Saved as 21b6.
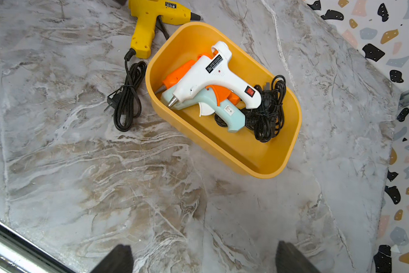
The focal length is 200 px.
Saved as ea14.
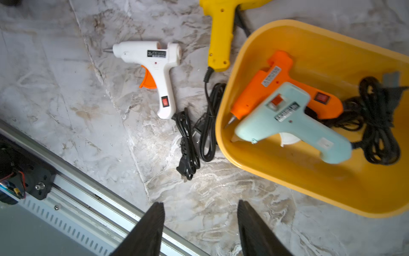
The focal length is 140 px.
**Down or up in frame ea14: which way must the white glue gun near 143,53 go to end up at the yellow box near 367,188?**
down

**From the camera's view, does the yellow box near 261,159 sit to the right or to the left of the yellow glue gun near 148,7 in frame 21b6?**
right

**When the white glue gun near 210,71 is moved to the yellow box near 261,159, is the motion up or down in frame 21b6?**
down

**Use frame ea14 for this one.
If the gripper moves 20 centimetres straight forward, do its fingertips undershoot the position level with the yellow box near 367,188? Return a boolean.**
False

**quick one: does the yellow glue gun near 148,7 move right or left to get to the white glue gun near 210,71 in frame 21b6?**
right

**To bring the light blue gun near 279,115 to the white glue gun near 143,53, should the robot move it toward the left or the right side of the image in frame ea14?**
left

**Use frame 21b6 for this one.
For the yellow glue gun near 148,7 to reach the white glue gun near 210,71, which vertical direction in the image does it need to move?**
down

